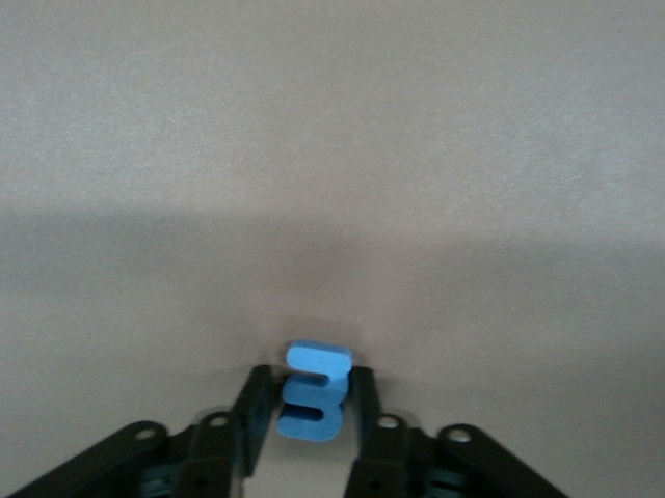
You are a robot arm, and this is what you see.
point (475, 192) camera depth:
5.7 inches
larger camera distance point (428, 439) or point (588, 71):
point (588, 71)
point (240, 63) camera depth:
5.5 inches
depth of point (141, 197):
5.8 inches
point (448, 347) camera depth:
5.9 inches
